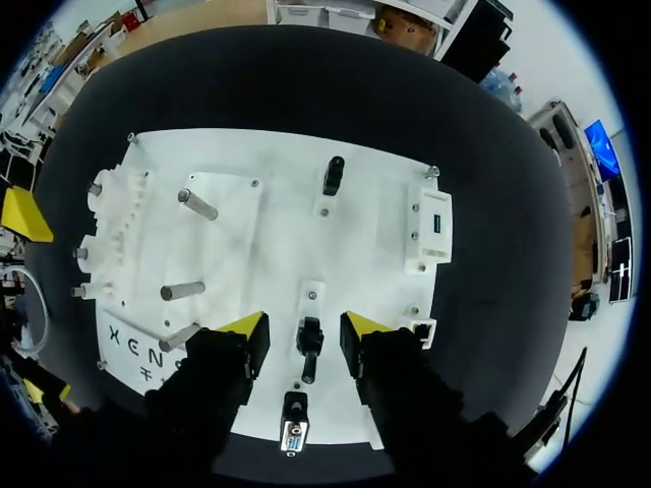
- the small black plug seen at x=309, y=339 z distance from camera: 10.1 cm
- the white socket block seen at x=427, y=229 z distance from camera: 12.1 cm
- the white fixture board seen at x=284, y=233 z distance from camera: 13.6 cm
- the spot at pixel x=340, y=398 z distance from camera: 12.1 cm
- the spot at pixel x=453, y=370 z distance from camera: 13.6 cm
- the spot at pixel x=276, y=240 z distance from camera: 13.5 cm
- more distant: the spot at pixel x=320, y=53 or the spot at pixel x=191, y=180: the spot at pixel x=320, y=53
